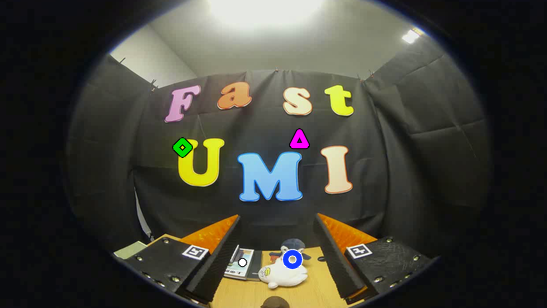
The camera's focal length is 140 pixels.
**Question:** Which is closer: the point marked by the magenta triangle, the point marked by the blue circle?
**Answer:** point marked by the blue circle

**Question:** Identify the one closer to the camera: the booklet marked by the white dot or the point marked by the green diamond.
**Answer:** booklet marked by the white dot

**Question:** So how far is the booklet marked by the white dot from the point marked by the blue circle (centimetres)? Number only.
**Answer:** 22.3

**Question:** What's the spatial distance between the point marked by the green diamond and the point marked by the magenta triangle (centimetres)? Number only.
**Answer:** 72.7

